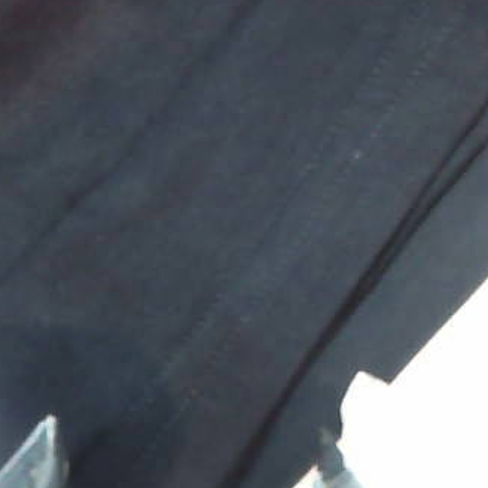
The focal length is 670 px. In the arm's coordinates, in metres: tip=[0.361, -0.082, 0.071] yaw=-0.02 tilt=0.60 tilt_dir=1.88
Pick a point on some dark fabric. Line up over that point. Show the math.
Dark fabric: pixel (161, 124)
Where the gripper would land: (241, 396)
Gap right in the picture: about -0.018 m
Gap up in the picture: about 0.053 m
Picture right, in the arm's axes = (cos(yaw), sin(yaw)) = (cos(-0.02), sin(-0.02)) = (1.000, -0.020)
Picture up, in the arm's axes = (-sin(yaw), cos(yaw)) = (0.020, 1.000)
Move = gap right * picture right + gap up * picture up = -0.018 * (1.000, -0.020) + 0.053 * (0.020, 1.000) = (-0.017, 0.053) m
Target = tip + move = (0.361, -0.082) + (-0.017, 0.053) = (0.344, -0.029) m
Distance to move = sqrt((-0.017)^2 + 0.053^2) = 0.056 m
Lined up already (within 0.02 m)? 0.056 >= 0.02, so no
